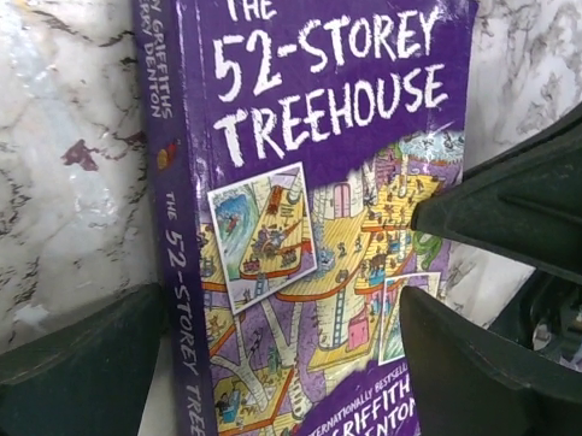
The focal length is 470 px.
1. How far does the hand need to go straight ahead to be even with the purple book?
~4.9 centimetres
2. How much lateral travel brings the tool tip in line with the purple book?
0.8 centimetres right
